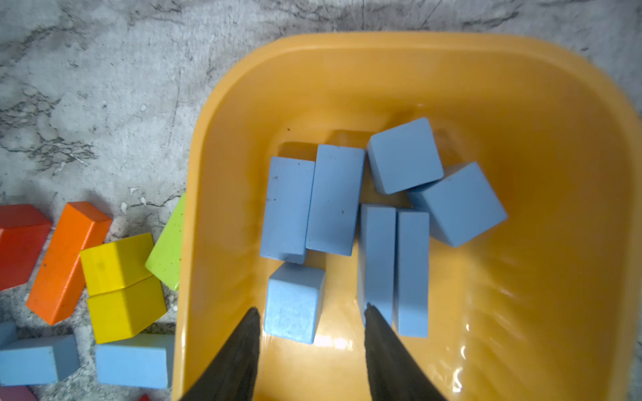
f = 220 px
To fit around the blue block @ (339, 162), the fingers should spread 2.8 centimetres.
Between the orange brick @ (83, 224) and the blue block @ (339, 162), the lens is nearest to the blue block.
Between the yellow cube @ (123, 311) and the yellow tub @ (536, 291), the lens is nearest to the yellow tub.
